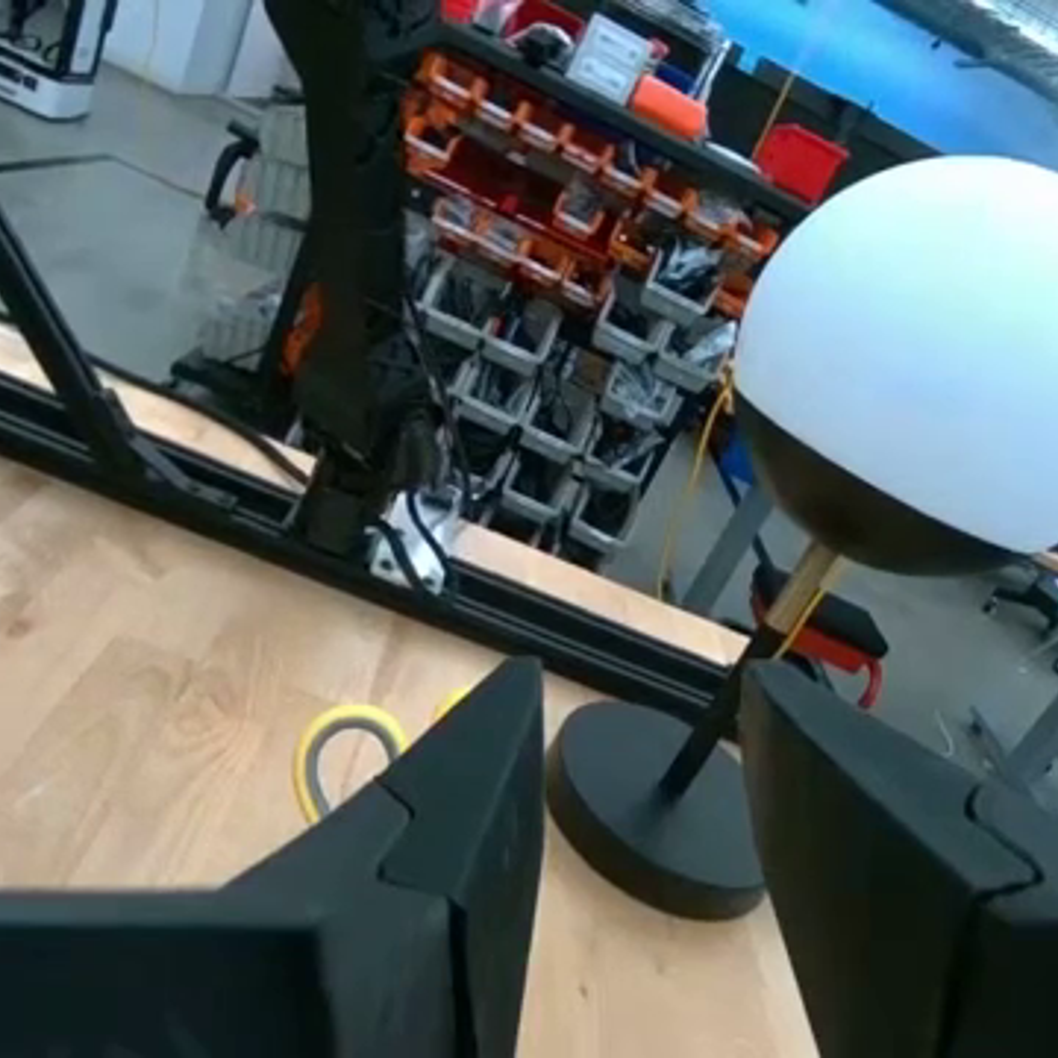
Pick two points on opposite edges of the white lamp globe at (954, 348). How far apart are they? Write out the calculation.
True size ≈ 18.3 cm
Edge pixels: (917, 162), (997, 563)
Size in pixels = √((997 − 917)² + (563 − 162)²) = 409 px
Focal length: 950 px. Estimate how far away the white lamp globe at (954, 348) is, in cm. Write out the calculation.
Depth = focal length × true size ÷ size in pixels = 950 × 18.3 ÷ 409 = 42.5 cm
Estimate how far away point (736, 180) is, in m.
2.082
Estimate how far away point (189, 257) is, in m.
3.755
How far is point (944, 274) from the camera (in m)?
0.401
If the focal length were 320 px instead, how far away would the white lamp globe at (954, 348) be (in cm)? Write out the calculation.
Depth = focal length × true size ÷ size in pixels = 320 × 18.3 ÷ 409 = 14.3 cm
